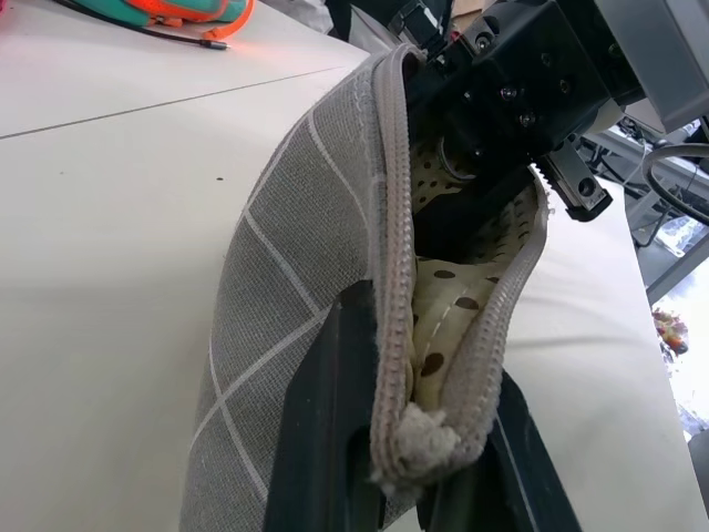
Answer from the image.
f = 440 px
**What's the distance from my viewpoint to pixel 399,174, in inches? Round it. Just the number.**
3

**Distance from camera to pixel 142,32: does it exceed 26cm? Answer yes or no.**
Yes.

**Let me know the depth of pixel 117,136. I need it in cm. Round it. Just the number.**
28

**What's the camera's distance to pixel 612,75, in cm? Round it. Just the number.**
12

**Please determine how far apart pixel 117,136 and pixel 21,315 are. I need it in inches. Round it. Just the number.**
6

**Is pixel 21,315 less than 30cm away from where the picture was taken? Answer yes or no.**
Yes.

